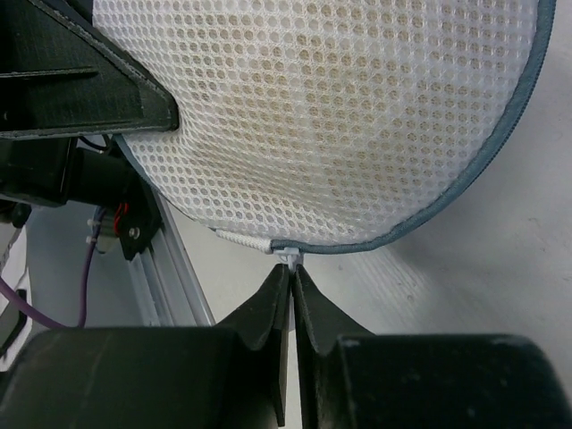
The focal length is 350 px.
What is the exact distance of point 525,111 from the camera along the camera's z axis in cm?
17.6

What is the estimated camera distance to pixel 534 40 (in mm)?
99

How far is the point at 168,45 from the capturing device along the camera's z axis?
121 mm

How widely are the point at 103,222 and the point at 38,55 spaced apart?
365 mm

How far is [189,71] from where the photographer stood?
12.2cm

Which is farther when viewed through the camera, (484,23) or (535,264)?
(535,264)

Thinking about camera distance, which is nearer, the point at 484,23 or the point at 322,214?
the point at 484,23

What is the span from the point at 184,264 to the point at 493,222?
0.27m

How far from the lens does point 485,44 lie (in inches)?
3.89

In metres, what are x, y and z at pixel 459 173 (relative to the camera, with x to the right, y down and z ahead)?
(0.054, -0.015, 0.114)

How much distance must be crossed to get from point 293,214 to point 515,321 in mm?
119

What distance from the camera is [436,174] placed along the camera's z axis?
0.12m

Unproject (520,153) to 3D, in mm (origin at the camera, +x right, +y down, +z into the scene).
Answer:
(114, -33, 174)

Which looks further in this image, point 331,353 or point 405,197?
point 405,197

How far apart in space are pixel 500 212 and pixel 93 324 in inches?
18.89

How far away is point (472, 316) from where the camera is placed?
0.17 m

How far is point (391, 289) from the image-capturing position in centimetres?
20.6
